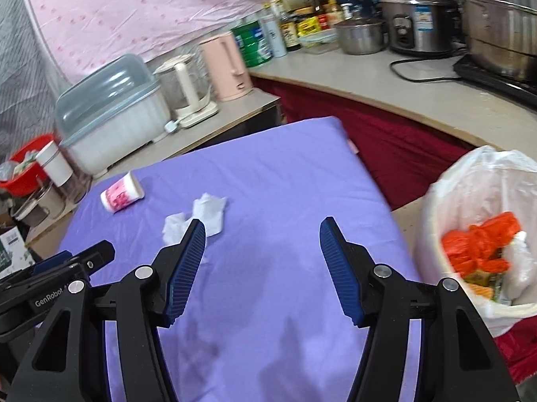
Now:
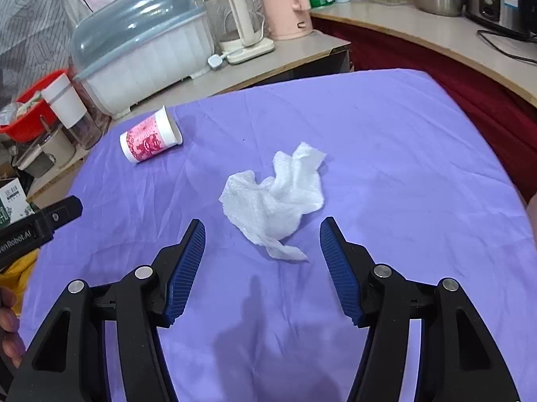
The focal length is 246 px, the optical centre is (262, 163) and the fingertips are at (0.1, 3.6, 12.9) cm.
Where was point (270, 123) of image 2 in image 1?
[201, 178]
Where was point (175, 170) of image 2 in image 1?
[139, 216]
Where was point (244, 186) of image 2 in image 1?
[174, 222]
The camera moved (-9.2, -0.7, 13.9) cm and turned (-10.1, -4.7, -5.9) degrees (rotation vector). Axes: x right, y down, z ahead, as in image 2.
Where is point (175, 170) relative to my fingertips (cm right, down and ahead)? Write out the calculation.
Match in image 1: (139, 216)
Lens distortion: too large to triangulate
Estimated depth: about 31.2 cm
Right of the camera: about -11.6 cm
Down from the camera: about 0.9 cm
Offset = (right, down, depth) - fingertips = (-11.6, 0.9, 31.2) - (0.1, 3.6, 12.9) = (-11.7, -2.7, 18.3) cm
Between the fingers? no
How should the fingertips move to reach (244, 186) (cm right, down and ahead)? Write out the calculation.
Match in image 1: (174, 222)
Lens distortion: too large to triangulate
Estimated depth: about 22.0 cm
Right of the camera = (x - centre x) * depth / focal length = (244 - 262) * 22.0 / 246 = -1.6 cm
Down from the camera = (y - centre y) * depth / focal length = (186 - 163) * 22.0 / 246 = 2.1 cm
Offset = (right, down, depth) - fingertips = (-1.6, 2.1, 22.0) - (0.1, 3.6, 12.9) = (-1.7, -1.5, 9.1) cm
Between the fingers? no
